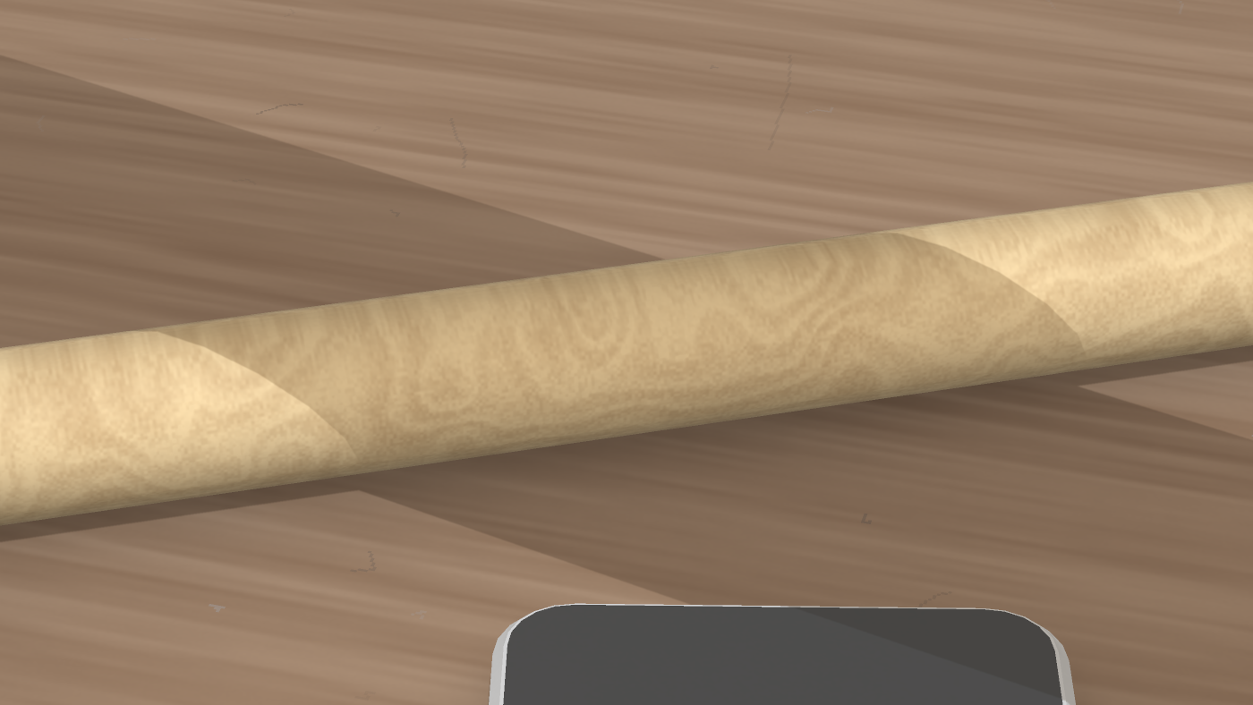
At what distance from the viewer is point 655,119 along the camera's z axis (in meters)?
0.58

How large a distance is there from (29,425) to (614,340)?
0.08 m

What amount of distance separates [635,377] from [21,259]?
11.6 centimetres

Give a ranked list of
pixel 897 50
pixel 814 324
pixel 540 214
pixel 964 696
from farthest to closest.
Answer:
pixel 897 50, pixel 540 214, pixel 814 324, pixel 964 696

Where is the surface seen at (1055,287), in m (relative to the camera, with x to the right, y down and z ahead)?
(0.063, -0.010, 0.493)

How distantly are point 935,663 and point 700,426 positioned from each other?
74mm

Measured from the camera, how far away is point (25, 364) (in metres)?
0.47

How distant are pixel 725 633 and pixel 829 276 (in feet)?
0.22

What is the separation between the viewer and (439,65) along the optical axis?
0.59 meters

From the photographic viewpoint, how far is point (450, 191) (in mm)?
555

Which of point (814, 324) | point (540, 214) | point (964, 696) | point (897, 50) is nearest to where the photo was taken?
point (964, 696)

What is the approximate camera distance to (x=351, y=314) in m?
0.48

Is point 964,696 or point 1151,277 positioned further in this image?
point 1151,277

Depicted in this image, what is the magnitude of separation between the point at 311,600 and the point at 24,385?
50mm

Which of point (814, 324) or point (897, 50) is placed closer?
point (814, 324)

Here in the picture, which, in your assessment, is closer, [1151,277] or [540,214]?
[1151,277]

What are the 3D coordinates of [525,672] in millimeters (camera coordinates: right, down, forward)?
(-13, 42, 436)

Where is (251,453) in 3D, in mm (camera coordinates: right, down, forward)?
(-53, 14, 470)

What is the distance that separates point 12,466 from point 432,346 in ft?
0.20

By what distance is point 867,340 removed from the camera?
487 mm

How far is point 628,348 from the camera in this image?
479 mm

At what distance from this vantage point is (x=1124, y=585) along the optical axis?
18.36 inches

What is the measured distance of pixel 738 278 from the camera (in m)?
0.49
